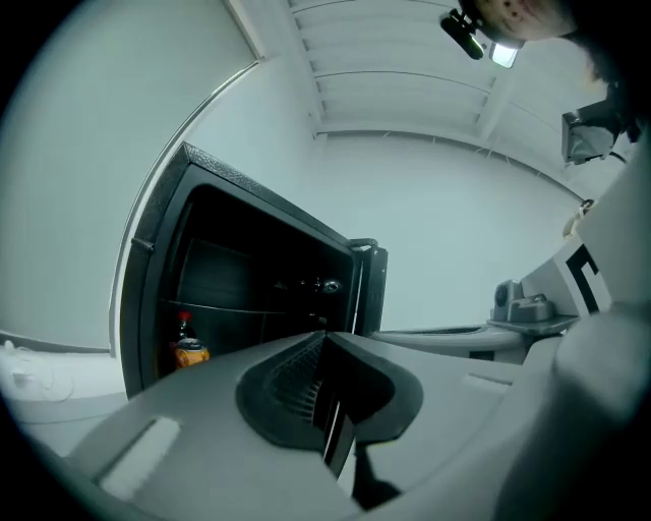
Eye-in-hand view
measured depth of the spot at pixel (424, 157):
4.1 feet.
the spot at pixel (350, 206) observed depth:
4.2 feet.
range to the spot at pixel (402, 165):
4.2 feet.
farther from lens, the spot at pixel (343, 228) or the spot at pixel (360, 288):
The spot at pixel (343, 228).
